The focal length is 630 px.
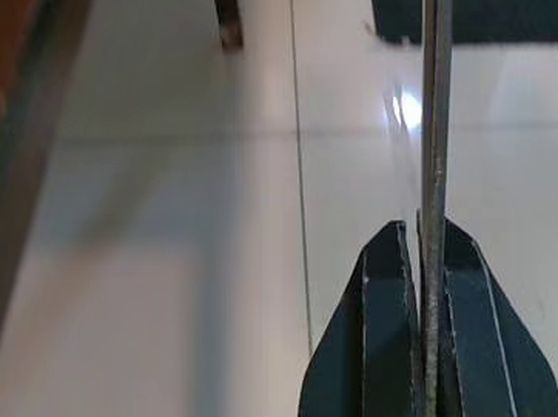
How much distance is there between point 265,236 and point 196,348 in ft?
0.613

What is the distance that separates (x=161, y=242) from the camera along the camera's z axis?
947mm

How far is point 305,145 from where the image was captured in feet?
3.390

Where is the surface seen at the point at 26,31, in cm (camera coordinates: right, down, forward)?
(-8.8, -6.3, 22.9)

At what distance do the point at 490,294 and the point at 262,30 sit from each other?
115.8 centimetres

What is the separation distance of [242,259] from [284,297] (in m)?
0.085

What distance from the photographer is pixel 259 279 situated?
0.910 metres

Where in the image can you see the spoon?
[433,20]

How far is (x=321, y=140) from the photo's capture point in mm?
1038

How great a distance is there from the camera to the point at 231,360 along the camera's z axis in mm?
854

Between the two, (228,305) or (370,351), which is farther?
(228,305)

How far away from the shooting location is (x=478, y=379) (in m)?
0.070

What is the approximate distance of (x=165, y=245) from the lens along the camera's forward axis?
944 millimetres

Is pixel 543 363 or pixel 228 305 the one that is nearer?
pixel 543 363

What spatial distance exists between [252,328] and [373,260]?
80.6 cm

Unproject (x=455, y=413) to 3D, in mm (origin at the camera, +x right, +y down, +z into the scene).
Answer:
(19, 22, 68)

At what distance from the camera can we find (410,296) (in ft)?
0.264
